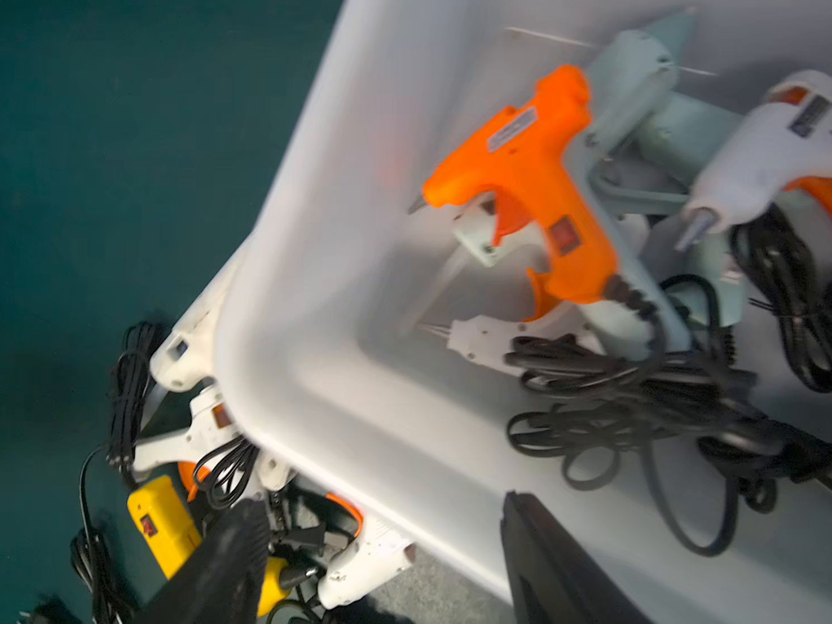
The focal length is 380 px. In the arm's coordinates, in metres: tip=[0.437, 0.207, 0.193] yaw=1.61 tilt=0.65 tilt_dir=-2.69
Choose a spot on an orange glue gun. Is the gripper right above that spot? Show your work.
Orange glue gun: at (527, 180)
Going straight down, the gripper lands at: (440, 452)
Error right in the image ≈ 0.043 m
Error up in the image ≈ 0.122 m
Image right, in the arm's axes = (cos(yaw), sin(yaw)) = (cos(1.61), sin(1.61)) = (-0.039, 0.999)
Image up, in the arm's axes = (-sin(yaw), cos(yaw)) = (-0.999, -0.039)
Move = error right × image right + error up × image up = 0.043 × (-0.039, 0.999) + 0.122 × (-0.999, -0.039) = (-0.124, 0.038) m
Target = tip + move = (0.437, 0.207) + (-0.124, 0.038) = (0.313, 0.245) m
Length of the move = √((-0.124)² + 0.038²) = 0.130 m
Lined up (within 0.02 m)? 0.130 ≥ 0.02, so no
